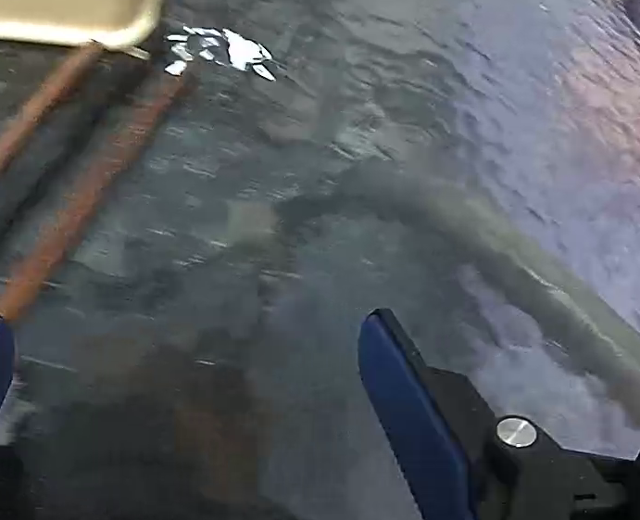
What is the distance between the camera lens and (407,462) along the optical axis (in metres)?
0.097

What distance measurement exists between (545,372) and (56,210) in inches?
5.84

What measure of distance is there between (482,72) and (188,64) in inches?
4.91

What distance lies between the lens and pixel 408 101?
20.5 cm

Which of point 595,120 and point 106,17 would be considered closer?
point 106,17

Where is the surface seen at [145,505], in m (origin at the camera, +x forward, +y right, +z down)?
(0.114, -0.035, 0.055)

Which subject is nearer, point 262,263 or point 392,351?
point 392,351

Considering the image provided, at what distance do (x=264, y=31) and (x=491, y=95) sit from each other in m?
0.096

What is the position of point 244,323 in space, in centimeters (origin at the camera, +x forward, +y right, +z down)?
(14.3, -1.9, 1.6)

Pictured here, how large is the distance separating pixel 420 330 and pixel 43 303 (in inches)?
3.91

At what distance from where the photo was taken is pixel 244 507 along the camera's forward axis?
0.120 meters

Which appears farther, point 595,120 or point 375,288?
point 595,120

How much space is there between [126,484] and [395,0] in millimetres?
225

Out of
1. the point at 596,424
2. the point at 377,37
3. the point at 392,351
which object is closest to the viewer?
the point at 392,351

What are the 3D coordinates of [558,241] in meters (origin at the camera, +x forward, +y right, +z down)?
(0.188, 0.085, -0.003)

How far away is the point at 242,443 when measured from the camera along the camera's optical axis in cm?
12.7

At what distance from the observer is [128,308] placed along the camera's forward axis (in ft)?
0.445

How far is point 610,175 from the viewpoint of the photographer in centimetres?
21.7

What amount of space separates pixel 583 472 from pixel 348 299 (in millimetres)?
85

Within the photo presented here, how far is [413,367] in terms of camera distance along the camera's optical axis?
0.100 m

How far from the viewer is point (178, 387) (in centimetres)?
13.0

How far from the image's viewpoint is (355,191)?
175mm

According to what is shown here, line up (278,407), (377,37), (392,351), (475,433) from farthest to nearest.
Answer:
1. (377,37)
2. (278,407)
3. (392,351)
4. (475,433)
